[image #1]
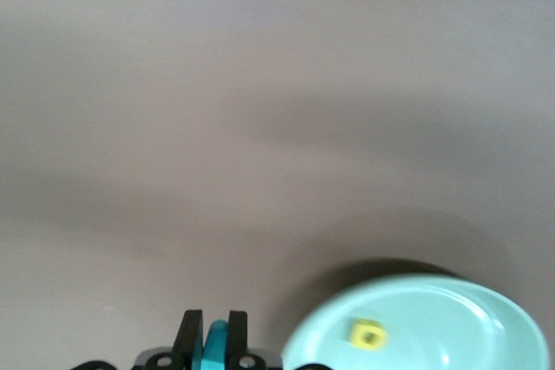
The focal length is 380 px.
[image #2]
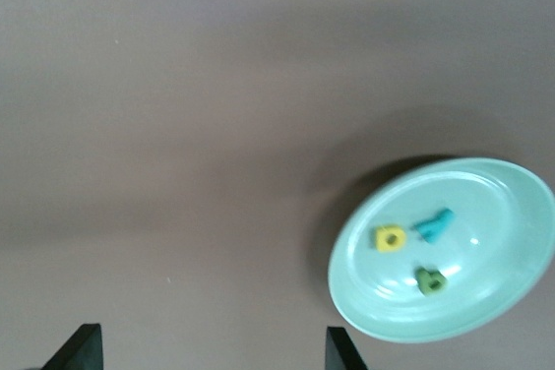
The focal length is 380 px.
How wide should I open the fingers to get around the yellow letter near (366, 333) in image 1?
~2.8 cm
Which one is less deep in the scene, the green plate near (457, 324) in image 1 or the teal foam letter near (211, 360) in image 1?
The teal foam letter
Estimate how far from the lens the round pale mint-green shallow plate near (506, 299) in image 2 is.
~35.6 cm
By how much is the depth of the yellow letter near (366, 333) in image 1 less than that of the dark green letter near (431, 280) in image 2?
6.6 cm
